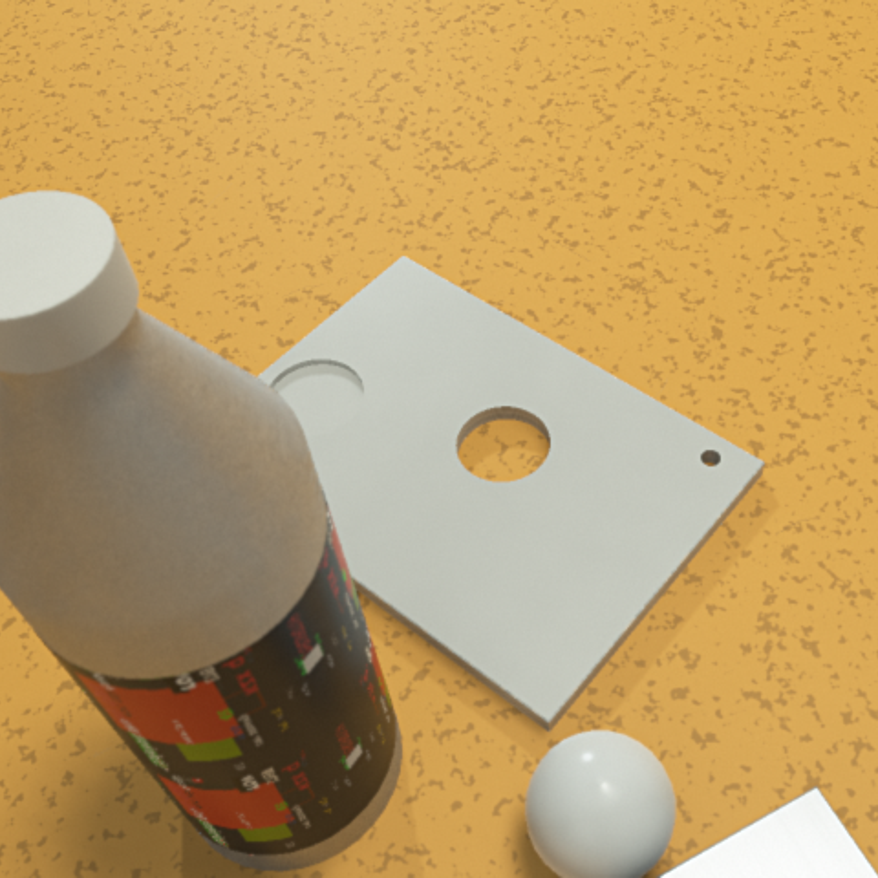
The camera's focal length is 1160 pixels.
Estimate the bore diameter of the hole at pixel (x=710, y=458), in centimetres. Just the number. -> 0.7
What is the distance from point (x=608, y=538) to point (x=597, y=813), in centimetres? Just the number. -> 11.2
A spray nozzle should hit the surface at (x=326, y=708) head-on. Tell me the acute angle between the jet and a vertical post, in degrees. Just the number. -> 90
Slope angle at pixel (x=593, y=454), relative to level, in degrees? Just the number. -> 0
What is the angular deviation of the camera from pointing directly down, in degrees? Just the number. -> 38
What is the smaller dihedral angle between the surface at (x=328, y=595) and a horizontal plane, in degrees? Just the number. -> 90
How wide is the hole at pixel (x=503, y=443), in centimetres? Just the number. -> 3.5
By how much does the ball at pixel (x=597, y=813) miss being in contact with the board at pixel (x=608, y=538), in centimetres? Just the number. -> 1.7
